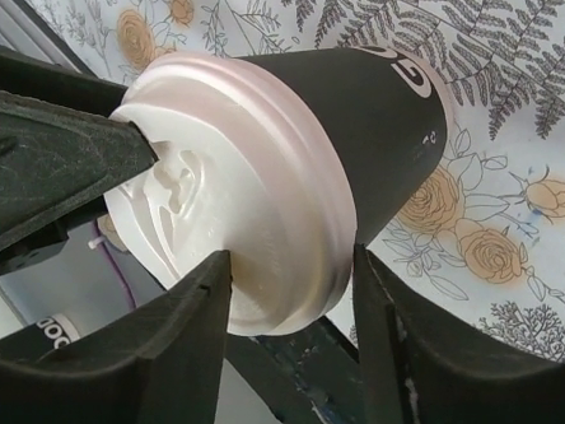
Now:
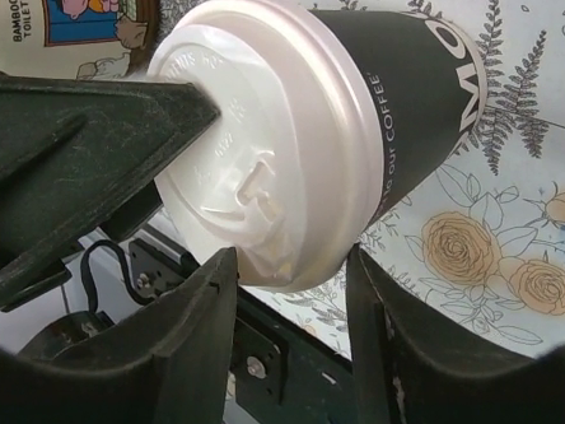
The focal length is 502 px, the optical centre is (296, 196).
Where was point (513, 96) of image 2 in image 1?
[547, 66]
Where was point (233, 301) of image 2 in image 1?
on the gripper
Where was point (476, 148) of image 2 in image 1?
[483, 105]
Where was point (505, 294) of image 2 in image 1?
[451, 250]
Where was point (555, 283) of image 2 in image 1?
[503, 256]
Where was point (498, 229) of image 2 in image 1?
[470, 191]
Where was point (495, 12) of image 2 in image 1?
out of view
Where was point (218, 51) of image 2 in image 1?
moved
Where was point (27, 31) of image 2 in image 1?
out of view
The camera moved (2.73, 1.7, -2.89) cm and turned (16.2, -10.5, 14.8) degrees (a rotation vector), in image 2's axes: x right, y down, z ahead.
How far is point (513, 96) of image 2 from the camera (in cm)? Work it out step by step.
In image 1: (547, 66)
Lens distortion: small
Without the rotation = (547, 66) rotated by (-16.2, 10.5, -14.8) degrees = (629, 129)
Shift in x = 629 - 513 = 116 px
Pixels from centre = 629 - 296 = 333 px
Depth = (focal length × move right - pixels from centre × move ahead) / shift = (502 × 2.73 - 333 × (-2.89)) / 116 = (1370.46 - (-962.37)) / 116 = 2332.83 / 116 = 20.1 cm
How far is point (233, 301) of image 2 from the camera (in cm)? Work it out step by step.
In image 1: it moves with the camera, so can't triangulate
Depth by eye ≈ 13.2 cm
